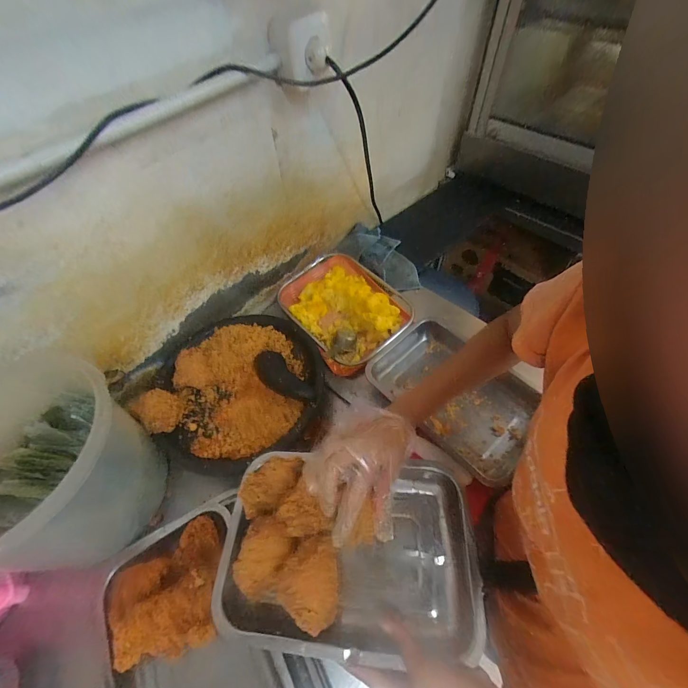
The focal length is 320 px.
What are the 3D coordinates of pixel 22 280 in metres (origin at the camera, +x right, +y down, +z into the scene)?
(-0.425, -0.084, 0.427)

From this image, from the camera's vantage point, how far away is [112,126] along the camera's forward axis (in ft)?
1.28

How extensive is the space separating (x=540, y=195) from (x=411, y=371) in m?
0.78

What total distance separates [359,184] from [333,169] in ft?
0.28

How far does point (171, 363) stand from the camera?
2.242 feet

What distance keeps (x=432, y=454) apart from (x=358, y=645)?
0.931 ft

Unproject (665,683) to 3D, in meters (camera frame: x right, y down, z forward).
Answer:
(0.167, 0.176, 0.168)

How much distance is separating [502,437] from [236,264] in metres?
0.61

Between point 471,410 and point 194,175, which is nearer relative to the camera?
point 194,175

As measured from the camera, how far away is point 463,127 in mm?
967

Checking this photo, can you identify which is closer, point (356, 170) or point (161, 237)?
point (161, 237)

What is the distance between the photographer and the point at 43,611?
1.728 feet

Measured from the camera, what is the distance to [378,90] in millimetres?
677

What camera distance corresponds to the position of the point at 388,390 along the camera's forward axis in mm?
633

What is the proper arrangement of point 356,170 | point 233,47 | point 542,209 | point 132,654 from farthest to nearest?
point 542,209
point 356,170
point 233,47
point 132,654

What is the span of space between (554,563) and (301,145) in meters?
0.74

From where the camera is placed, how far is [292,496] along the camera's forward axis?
409 millimetres

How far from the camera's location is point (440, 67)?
83.0cm

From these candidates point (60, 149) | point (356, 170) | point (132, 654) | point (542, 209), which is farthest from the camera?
point (542, 209)

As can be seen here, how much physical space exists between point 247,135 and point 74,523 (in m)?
0.61

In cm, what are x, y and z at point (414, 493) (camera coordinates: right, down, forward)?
(9.8, 20.6, 44.7)

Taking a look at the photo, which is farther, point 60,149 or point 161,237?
point 161,237

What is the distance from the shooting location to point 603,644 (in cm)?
20.0
